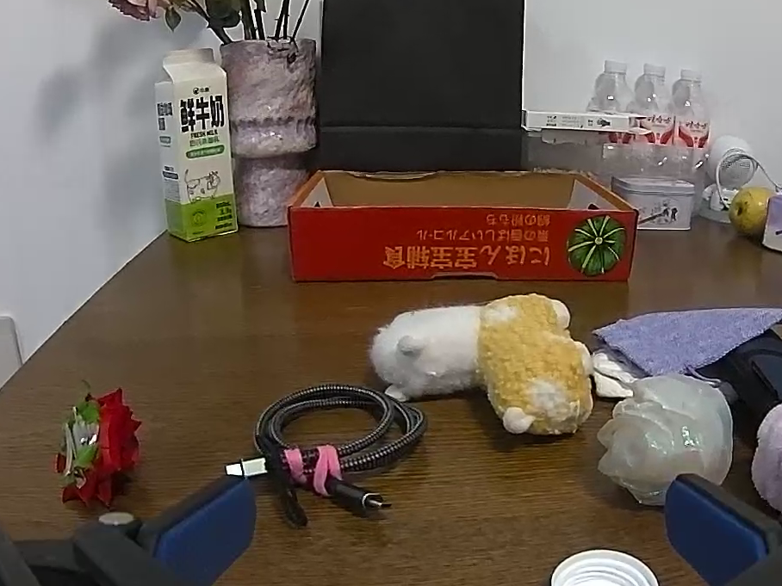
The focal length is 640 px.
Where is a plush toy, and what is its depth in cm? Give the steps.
Pixel: (533, 371)
Endpoints: (479, 366), (591, 363)
Size in the image = √((591 - 479)² + (366 - 363)²) = 112 px
Physical size ≈ 6.2 cm
Distance from the camera = focal length × physical size / size in the image = 640 × 6.2 / 112 = 35.4 cm
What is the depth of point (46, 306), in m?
0.898
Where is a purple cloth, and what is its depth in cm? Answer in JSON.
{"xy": [662, 340], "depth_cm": 40.0}
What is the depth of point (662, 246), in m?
0.752
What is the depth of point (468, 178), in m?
0.788
